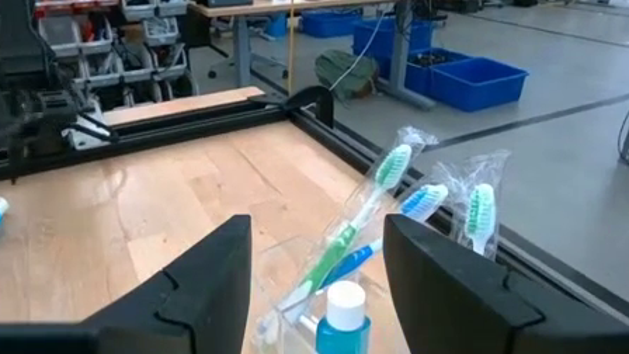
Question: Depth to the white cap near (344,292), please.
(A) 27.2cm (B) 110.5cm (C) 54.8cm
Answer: A

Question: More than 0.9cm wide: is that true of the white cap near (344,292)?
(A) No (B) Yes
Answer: B

